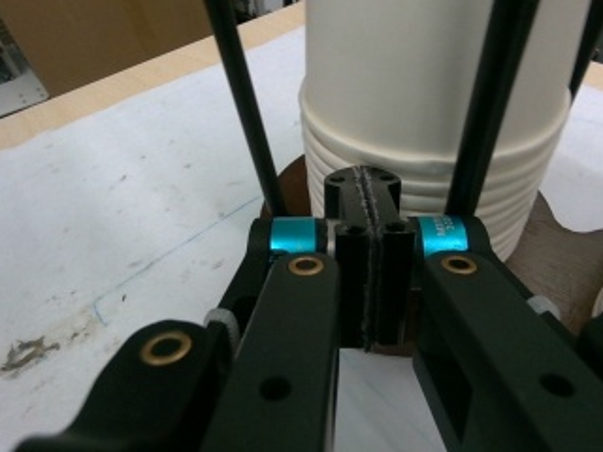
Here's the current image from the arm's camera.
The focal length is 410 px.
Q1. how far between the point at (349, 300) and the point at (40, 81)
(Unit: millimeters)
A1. It comes to 1704 millimeters.

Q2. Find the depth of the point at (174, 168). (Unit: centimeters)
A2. Its depth is about 20.4 centimeters.

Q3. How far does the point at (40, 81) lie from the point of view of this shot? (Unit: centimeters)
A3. 144.0 centimeters.

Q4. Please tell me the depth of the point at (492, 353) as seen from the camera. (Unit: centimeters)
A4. 5.0 centimeters from the camera.

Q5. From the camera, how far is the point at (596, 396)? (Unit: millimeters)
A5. The camera is 43 millimeters from the point at (596, 396).

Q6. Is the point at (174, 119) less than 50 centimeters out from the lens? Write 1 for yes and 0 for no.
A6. 1

